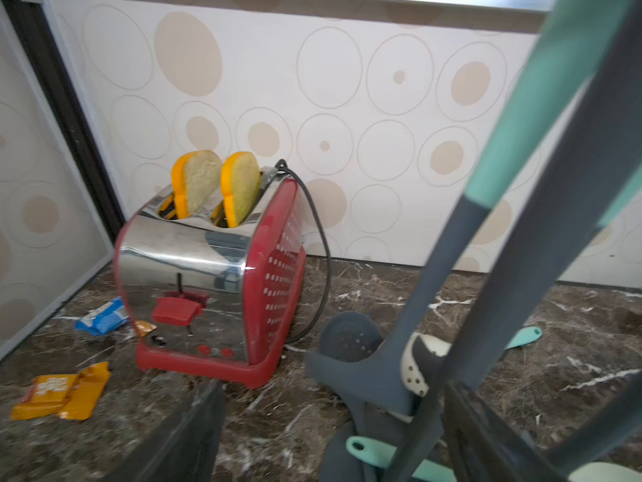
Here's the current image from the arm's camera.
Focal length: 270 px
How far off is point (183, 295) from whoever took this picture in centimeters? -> 28.7 cm.
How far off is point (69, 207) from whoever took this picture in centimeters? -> 51.1 cm.
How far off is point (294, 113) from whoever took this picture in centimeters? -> 46.6 cm.
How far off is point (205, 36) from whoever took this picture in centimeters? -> 41.7 cm.
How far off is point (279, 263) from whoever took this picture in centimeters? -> 33.7 cm.
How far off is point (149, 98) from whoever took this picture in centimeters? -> 47.2 cm.
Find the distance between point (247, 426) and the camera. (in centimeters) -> 32.0 cm.
